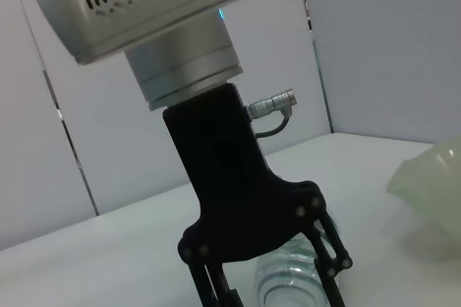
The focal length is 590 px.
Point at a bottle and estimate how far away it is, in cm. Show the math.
Location: (289, 296)
Opposite edges: (258, 302), (324, 294)
Size in the image = √((324 − 258)² + (302 − 294)²) = 66 px
Physical size ≈ 4.4 cm
Distance = focal length × physical size / size in the image = 590 × 4.4 / 66 = 39.3 cm
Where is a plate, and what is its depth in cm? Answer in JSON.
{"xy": [441, 193], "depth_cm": 51.9}
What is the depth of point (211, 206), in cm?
33.1
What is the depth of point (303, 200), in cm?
33.2
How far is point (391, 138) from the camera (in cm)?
84.6
